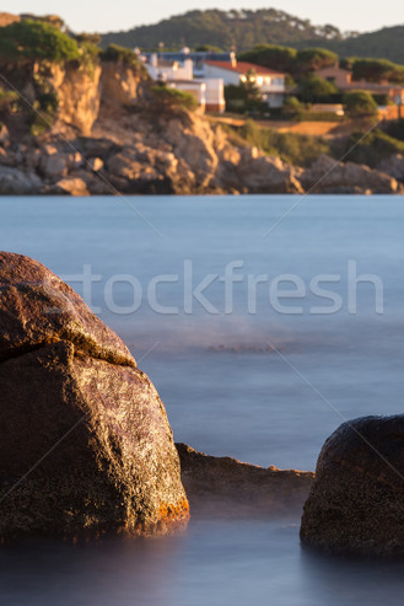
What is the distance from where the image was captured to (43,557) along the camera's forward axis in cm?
753

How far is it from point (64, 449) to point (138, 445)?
55 cm

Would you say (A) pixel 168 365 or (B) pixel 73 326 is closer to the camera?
(B) pixel 73 326

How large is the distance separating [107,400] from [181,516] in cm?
112

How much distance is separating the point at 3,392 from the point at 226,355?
11839mm

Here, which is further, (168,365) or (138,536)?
(168,365)

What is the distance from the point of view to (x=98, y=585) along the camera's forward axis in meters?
7.31

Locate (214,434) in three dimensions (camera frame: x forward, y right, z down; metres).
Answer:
(12.49, 0.13, 1.41)

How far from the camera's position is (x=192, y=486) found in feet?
30.0

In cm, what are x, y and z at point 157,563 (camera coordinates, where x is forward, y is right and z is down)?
(763, -29, 170)

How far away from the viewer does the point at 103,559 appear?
7550mm

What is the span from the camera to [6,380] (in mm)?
7581

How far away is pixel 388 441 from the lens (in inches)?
288

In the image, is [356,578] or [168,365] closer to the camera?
[356,578]

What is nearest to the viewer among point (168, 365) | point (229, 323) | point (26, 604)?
point (26, 604)

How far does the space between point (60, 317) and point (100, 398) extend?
599 mm

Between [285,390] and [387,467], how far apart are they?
850cm

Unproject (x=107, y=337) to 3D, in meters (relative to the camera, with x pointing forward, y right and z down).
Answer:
(8.15, -0.66, 0.24)

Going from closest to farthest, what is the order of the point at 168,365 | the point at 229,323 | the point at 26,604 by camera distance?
the point at 26,604 < the point at 168,365 < the point at 229,323

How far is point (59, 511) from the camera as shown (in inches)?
302

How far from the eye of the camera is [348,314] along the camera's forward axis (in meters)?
27.5

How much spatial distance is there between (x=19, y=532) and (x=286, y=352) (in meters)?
12.9

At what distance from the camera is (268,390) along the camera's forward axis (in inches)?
618
